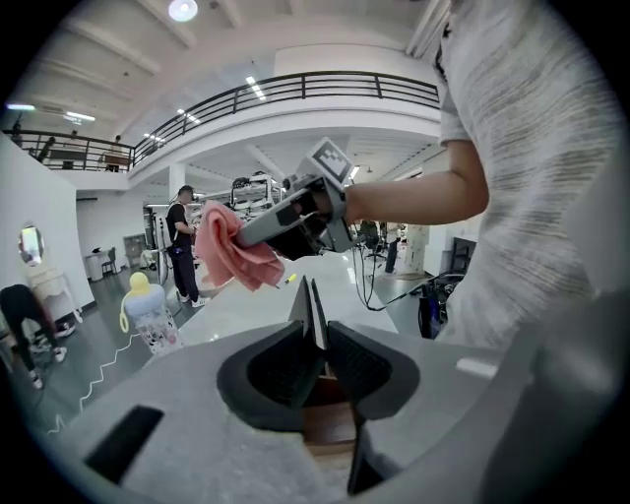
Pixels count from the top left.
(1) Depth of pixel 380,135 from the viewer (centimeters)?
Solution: 202.1 cm
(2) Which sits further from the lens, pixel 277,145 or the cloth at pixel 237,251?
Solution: Pixel 277,145
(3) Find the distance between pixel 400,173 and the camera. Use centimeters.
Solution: 420.7 cm
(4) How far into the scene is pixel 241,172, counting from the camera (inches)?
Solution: 168.1 in
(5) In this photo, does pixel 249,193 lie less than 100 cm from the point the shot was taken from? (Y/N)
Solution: N
